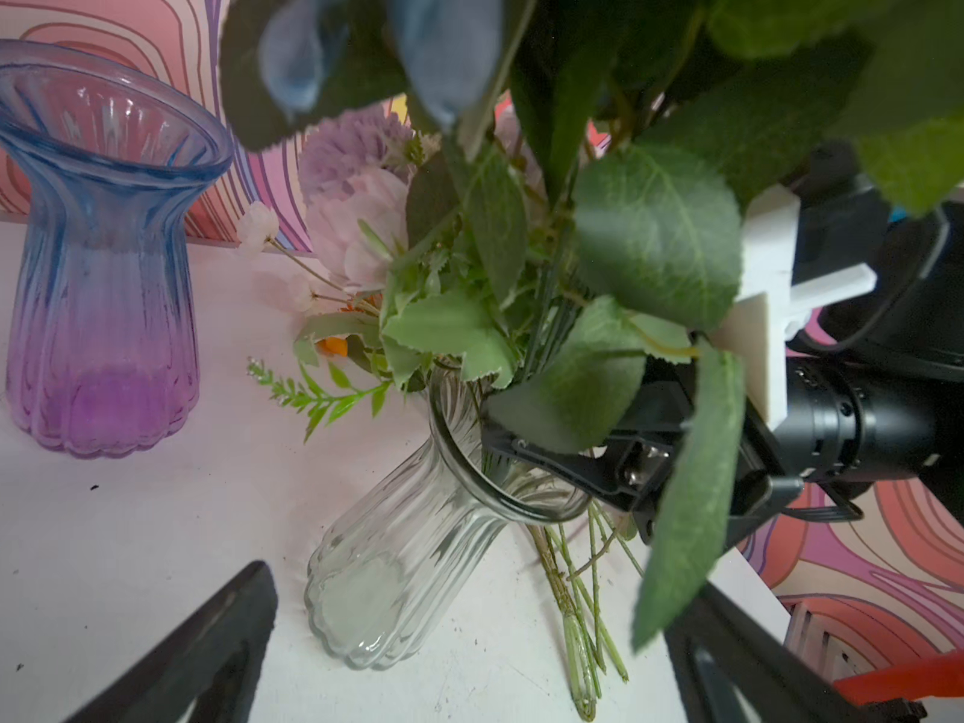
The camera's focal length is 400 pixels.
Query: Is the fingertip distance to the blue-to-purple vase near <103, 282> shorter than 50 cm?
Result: yes
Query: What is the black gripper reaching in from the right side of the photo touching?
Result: It is at the rim of the tilted clear vase.
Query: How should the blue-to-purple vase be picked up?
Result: Gently, with a light, steady grip
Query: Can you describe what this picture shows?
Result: A robot's wrist camera looks down at a white table with a blue-to-purple vase, a tilted clear vase at a black robot gripper, and flowers with green leaves.
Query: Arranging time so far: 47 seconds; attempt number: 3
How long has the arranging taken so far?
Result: The arranging has taken 47 seconds so far.
